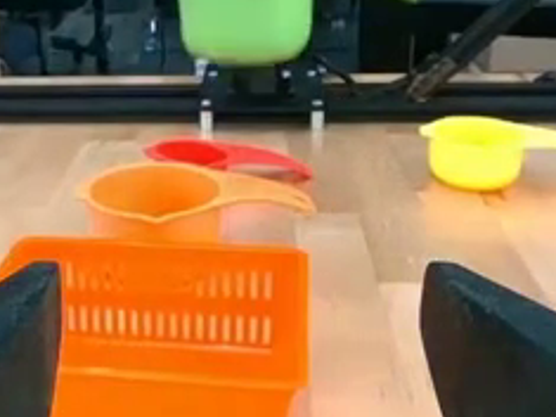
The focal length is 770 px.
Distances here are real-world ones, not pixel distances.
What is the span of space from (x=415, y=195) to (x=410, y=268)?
120 millimetres

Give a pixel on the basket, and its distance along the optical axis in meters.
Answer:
(162, 344), 0.408 meters

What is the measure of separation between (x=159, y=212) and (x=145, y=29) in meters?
3.006

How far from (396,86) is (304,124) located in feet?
0.354

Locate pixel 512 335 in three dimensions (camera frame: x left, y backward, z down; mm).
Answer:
(-25, -88, 13)

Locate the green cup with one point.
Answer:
[249, 13]

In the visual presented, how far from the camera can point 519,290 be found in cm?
48.3

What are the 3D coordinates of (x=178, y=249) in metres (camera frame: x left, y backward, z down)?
(0.053, -0.397, 0.021)

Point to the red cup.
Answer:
(218, 159)

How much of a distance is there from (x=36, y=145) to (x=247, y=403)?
0.470m

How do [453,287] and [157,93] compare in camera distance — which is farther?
[157,93]

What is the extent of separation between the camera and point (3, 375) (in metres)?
0.078

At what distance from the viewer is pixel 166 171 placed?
509 mm

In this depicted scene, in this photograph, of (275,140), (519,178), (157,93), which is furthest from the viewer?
(157,93)

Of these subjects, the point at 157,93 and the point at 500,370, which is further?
the point at 157,93

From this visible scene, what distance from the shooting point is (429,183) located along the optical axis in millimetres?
631

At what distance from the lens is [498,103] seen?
0.789 m

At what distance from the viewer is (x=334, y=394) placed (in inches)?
15.21

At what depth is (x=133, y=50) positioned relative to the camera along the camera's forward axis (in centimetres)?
337.7

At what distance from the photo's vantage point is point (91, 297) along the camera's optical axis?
405 mm
